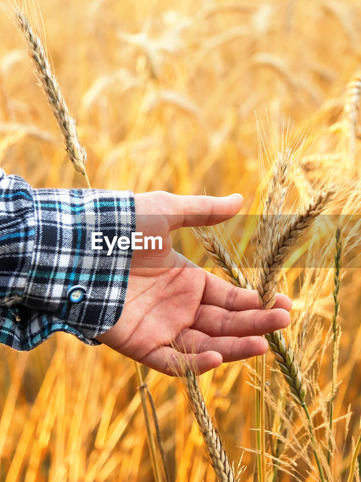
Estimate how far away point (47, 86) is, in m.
0.775
